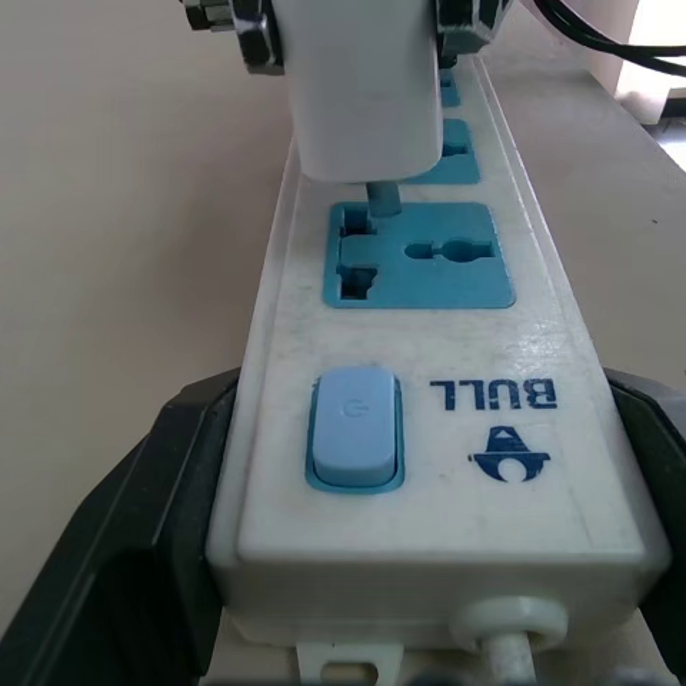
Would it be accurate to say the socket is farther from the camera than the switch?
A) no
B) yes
B)

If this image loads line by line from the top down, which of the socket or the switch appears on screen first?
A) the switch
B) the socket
B)

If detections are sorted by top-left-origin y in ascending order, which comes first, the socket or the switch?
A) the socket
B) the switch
A)

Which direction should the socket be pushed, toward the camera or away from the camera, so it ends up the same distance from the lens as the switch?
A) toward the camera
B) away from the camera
A)

